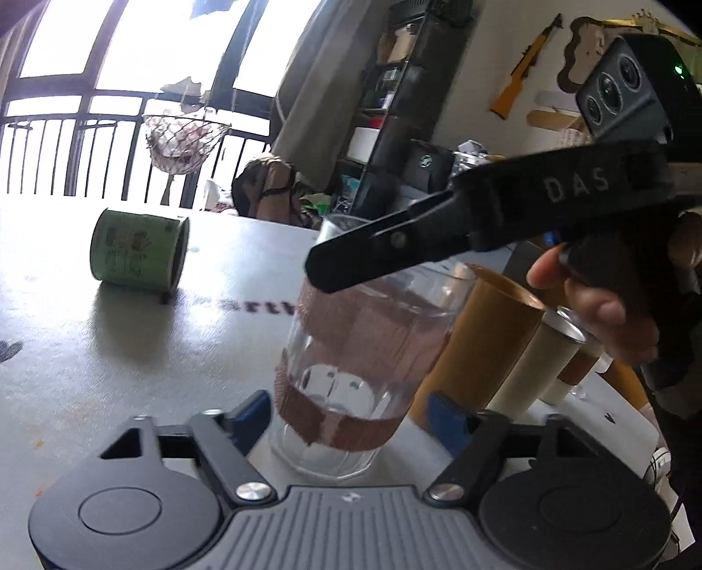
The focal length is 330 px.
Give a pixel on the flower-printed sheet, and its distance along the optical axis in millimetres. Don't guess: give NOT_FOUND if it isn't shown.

NOT_FOUND

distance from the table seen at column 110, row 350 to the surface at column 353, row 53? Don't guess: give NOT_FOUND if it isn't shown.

Roughly 2073mm

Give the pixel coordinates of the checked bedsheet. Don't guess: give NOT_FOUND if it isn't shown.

NOT_FOUND

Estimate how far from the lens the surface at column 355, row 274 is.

Roughly 94mm

